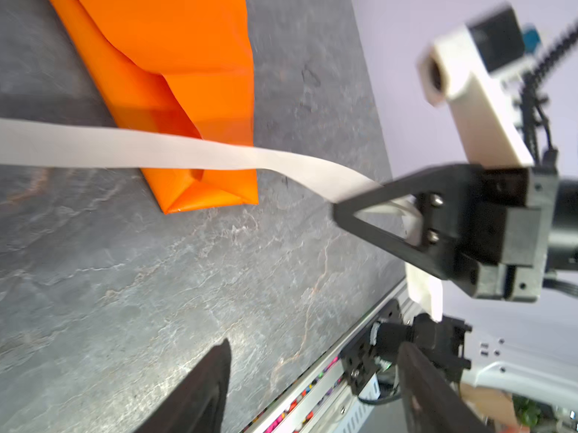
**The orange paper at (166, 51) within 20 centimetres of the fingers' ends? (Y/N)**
N

